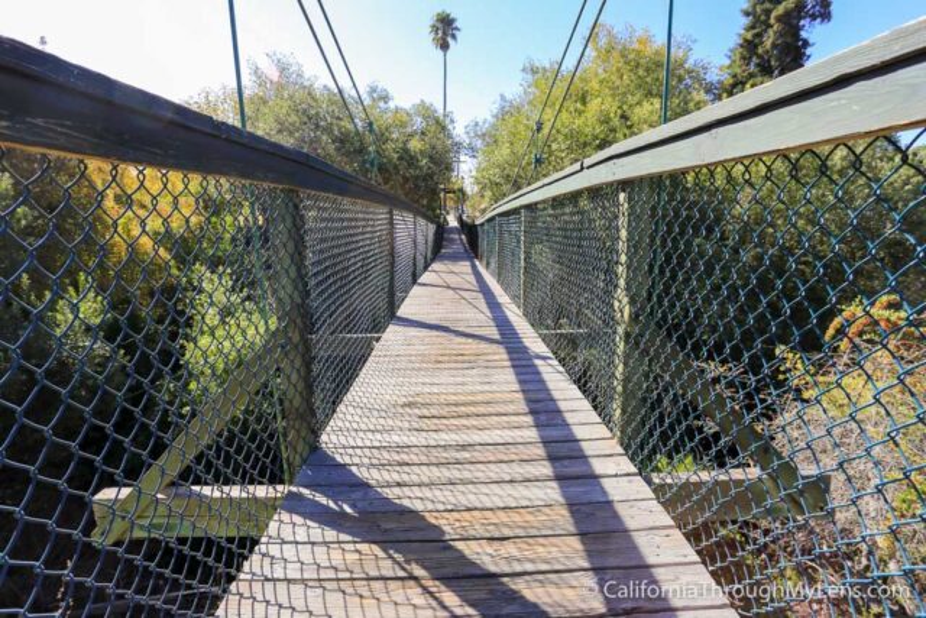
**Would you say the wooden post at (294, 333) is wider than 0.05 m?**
yep

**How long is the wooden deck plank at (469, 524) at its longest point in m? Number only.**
1.25

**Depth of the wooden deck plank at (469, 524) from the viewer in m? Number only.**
1.73

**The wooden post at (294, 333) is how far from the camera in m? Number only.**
1.82

